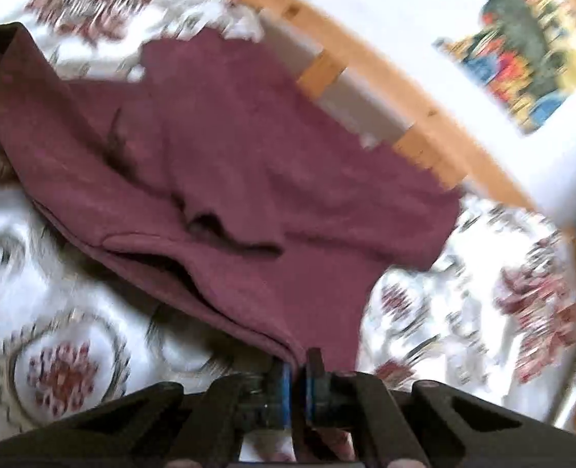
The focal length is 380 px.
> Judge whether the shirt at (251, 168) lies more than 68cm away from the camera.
No.
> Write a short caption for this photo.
A maroon garment lies spread over white fabric with a dark red pattern.
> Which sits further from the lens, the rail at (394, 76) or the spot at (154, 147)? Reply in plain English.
The rail at (394, 76) lies farther out.
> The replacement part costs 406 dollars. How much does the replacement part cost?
406 dollars
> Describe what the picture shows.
A dark gripper at the bottom edge is at a maroon piece of clothing lying on white patterned fabric, with a light wooden bar running behind it.
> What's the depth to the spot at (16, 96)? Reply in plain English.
That's 17.7cm.
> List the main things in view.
maroon garment, white patterned fabric, wooden bar, dark gripper, multicoloured item
